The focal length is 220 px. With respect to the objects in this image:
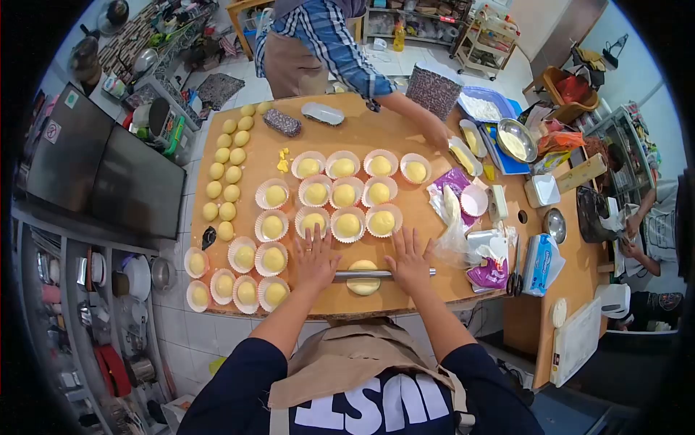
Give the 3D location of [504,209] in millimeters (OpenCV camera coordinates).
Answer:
(448, -49, 549)

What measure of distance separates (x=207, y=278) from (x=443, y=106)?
864 millimetres

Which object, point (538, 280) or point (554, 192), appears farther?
point (554, 192)

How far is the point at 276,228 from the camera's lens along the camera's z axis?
1.882 ft

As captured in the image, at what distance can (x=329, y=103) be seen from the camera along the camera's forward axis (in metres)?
0.666

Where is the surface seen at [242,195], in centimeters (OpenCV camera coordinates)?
(-33.6, -9.1, 61.5)

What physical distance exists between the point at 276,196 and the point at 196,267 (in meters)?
0.331

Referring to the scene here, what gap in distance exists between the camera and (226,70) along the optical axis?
67.58 inches

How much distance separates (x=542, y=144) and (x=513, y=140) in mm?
118

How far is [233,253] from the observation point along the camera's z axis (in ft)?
1.790

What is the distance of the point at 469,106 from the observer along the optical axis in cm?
66.5

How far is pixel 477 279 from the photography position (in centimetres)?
50.1

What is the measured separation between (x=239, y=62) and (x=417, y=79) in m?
2.184

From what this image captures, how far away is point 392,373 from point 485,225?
538mm

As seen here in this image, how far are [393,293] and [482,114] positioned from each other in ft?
2.343

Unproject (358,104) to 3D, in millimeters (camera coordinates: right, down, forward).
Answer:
(19, -403, 668)

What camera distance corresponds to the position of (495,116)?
2.071 feet

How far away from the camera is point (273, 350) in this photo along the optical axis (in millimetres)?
311

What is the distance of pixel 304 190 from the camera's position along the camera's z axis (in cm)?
58.7
